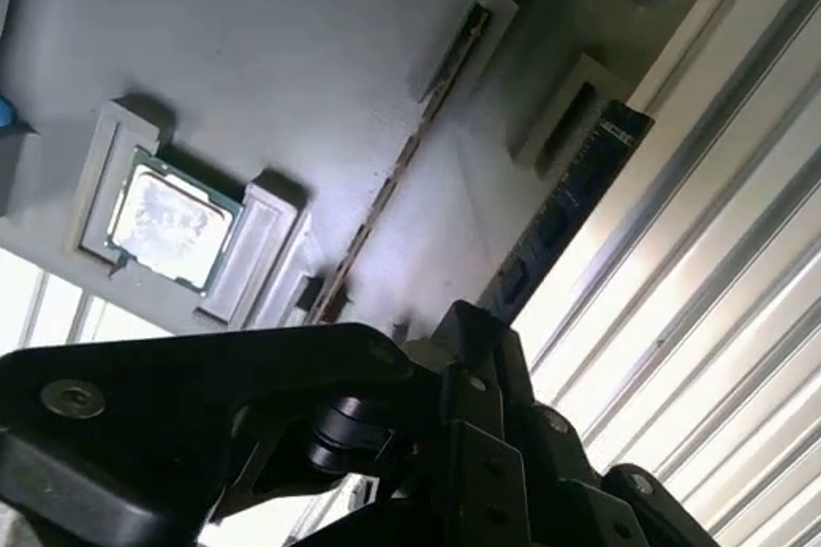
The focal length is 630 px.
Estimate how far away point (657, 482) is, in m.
0.12
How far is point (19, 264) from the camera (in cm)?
23.1
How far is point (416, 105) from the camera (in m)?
0.19
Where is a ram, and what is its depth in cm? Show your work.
Pixel: (575, 193)
Endpoints: (492, 312), (633, 110)
Apparent size = sqrt((633 - 492)^2 + (312 - 110)^2) = 246 px
Actual size: about 5.5 cm
Distance = focal length * actual size / apparent size = 630 * 5.5 / 246 = 14.1 cm
